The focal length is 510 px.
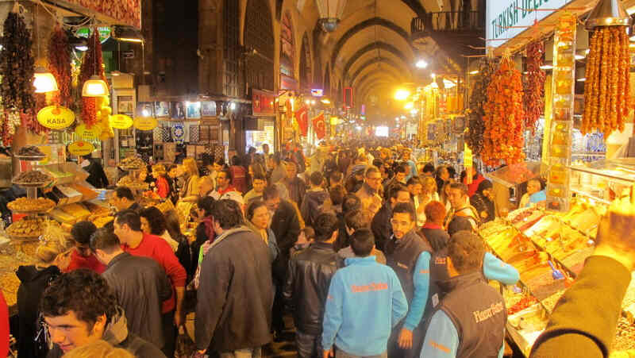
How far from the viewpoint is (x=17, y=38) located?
509cm

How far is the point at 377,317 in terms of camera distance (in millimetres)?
3168

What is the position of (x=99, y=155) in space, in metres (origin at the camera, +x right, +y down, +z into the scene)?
(-6.11, -0.65, 14.25)

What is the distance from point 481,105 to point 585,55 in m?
1.14

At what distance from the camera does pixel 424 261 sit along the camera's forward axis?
3.60 meters

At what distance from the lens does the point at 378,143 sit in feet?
110

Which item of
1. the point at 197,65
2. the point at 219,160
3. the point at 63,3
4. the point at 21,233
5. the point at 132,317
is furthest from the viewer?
the point at 197,65

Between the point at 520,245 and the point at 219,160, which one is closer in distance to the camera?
the point at 520,245

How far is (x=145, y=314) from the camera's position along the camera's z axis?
10.9ft

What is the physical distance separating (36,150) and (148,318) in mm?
2816

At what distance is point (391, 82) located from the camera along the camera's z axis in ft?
214

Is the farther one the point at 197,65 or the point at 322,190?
the point at 197,65

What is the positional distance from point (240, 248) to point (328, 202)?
2791mm

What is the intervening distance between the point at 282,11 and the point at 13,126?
1501 cm

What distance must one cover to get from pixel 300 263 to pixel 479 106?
282 cm

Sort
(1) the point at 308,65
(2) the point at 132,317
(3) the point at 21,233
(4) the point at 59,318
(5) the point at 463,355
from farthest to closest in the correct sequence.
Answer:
(1) the point at 308,65 > (3) the point at 21,233 > (2) the point at 132,317 > (5) the point at 463,355 > (4) the point at 59,318

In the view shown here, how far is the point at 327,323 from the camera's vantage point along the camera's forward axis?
10.5 ft

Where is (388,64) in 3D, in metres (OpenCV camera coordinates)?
(7.27, -11.70, 52.03)

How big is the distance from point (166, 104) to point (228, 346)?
38.1ft

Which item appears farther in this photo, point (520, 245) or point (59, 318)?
point (520, 245)

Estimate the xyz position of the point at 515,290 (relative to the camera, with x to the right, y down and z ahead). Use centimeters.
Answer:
(166, 94, 427)

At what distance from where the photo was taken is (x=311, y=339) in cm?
363

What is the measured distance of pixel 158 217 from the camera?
178 inches
